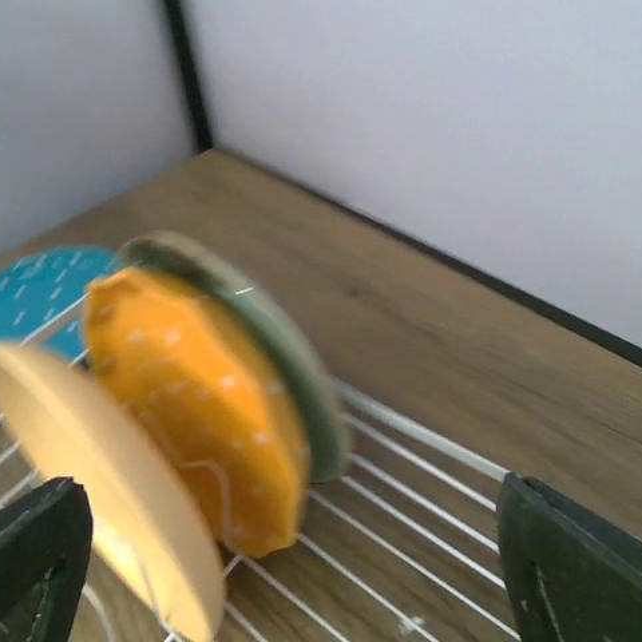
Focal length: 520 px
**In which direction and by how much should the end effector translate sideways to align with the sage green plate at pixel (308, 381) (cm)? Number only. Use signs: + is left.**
-0.8

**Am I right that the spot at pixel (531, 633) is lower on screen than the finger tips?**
yes

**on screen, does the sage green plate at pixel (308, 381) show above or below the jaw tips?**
above

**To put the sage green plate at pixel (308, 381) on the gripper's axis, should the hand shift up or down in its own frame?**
down

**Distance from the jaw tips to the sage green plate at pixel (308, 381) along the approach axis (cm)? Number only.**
15.8

